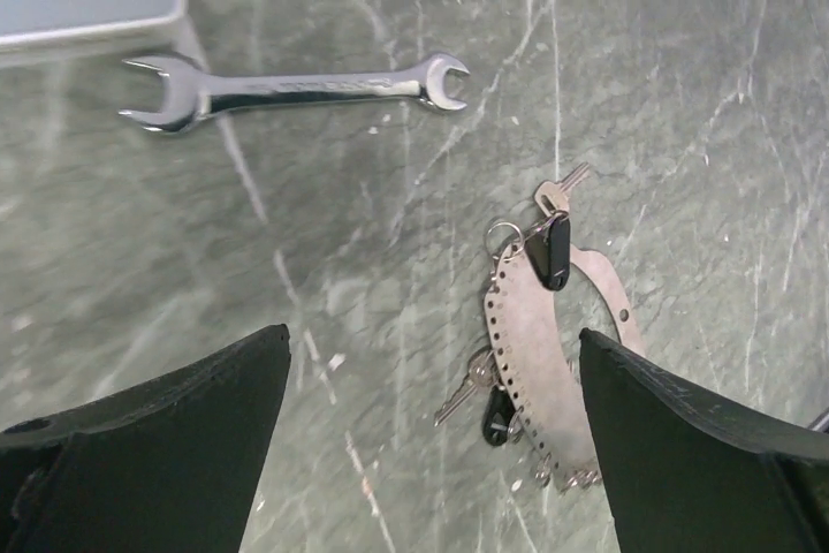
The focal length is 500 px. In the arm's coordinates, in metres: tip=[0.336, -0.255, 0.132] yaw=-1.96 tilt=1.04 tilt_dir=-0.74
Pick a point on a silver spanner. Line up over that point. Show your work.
Silver spanner: pixel (202, 95)
Where the gripper would land: (325, 324)
Error right in the picture ≈ -0.061 m
Error up in the picture ≈ 0.103 m
Picture right, in the arm's axes = (cos(yaw), sin(yaw)) = (cos(-1.96), sin(-1.96)) = (-0.379, -0.925)
Picture up, in the arm's axes = (-sin(yaw), cos(yaw)) = (0.925, -0.379)
Move = error right * picture right + error up * picture up = -0.061 * (-0.379, -0.925) + 0.103 * (0.925, -0.379) = (0.118, 0.017) m
New position = tip + move = (0.336, -0.255) + (0.118, 0.017) = (0.454, -0.238) m
Distance to move = sqrt(0.118^2 + 0.017^2) = 0.119 m
Lined up already (within 0.02 m)? 0.119 >= 0.02, so no
